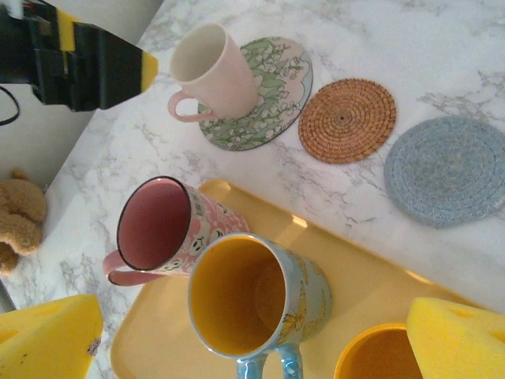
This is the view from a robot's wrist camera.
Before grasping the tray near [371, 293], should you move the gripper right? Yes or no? Yes
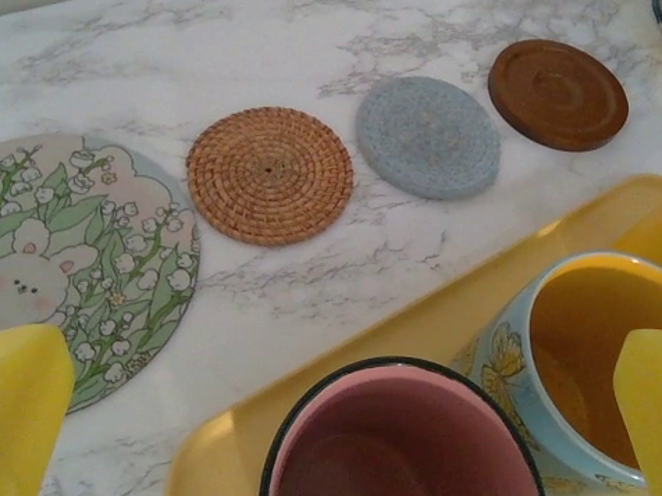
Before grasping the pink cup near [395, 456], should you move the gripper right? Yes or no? Yes
